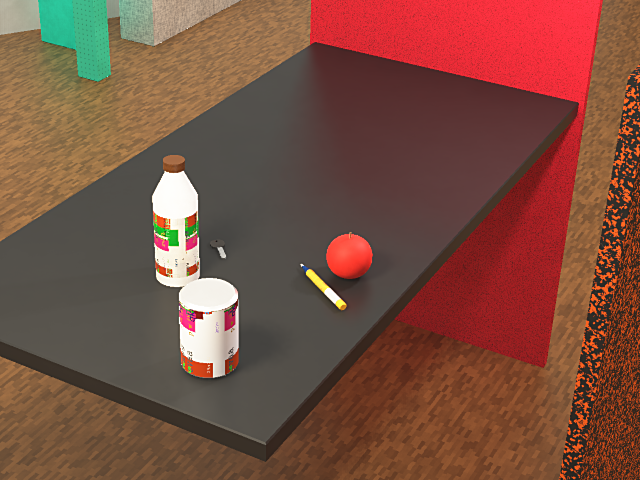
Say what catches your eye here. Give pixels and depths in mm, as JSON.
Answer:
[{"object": "bottle", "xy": [176, 226], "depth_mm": 1665}]

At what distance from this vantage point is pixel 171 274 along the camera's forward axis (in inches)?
67.14

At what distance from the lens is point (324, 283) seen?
67.51 inches

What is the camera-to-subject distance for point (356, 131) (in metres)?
2.18

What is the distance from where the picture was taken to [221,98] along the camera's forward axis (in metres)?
3.83

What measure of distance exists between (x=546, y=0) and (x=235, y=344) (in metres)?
1.08

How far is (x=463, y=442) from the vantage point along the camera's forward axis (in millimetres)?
2412

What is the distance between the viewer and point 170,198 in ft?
5.41

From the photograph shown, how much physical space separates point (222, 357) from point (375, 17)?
1141mm

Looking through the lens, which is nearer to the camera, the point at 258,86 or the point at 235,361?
the point at 235,361

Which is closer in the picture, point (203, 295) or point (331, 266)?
point (203, 295)

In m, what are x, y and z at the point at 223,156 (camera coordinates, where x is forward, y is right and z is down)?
(2.076, -0.166, -0.144)

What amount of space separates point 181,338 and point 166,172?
25.3 cm

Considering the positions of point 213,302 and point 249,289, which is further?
point 249,289

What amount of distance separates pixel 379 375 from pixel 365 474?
0.32 metres

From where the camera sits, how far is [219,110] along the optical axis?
88.15 inches

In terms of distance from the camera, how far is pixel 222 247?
71.27 inches

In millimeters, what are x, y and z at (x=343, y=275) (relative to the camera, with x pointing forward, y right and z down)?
(1726, 34, 51)
